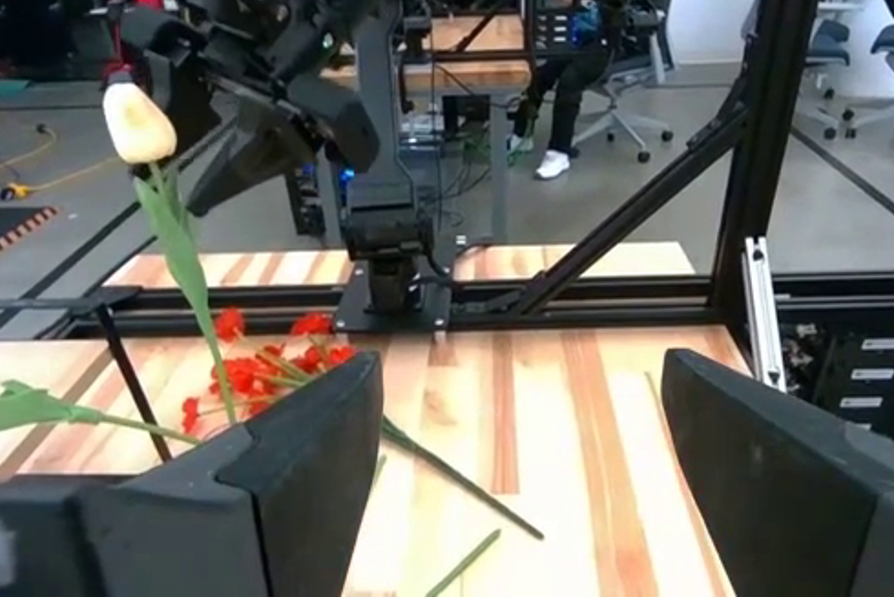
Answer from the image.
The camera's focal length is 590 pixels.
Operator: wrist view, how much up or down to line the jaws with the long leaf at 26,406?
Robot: 0.107 meters down
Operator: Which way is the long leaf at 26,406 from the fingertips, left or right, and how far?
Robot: 0.235 meters left
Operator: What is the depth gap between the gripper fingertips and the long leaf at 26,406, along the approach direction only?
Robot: Approximately 0.155 meters
